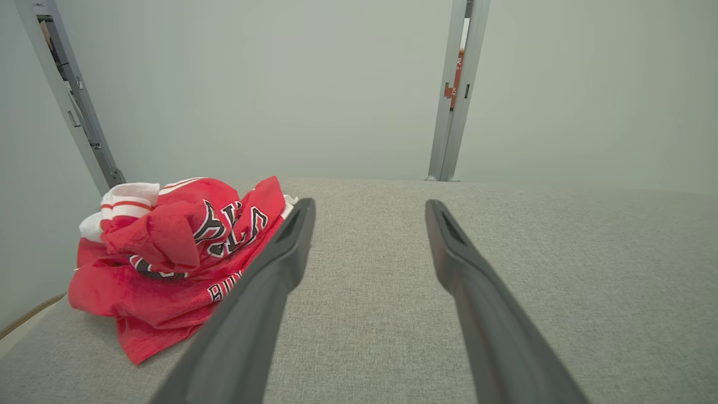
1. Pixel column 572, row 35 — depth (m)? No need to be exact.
0.61 m
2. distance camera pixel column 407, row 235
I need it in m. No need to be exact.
0.34 m
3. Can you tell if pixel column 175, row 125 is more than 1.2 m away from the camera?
No
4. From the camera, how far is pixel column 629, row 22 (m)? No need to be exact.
0.58 m
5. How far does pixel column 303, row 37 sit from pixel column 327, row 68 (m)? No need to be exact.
0.09 m
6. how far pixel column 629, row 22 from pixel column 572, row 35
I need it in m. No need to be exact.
0.13 m
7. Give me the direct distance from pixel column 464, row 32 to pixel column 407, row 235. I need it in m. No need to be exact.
0.54 m
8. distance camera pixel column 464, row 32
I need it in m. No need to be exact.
0.62 m
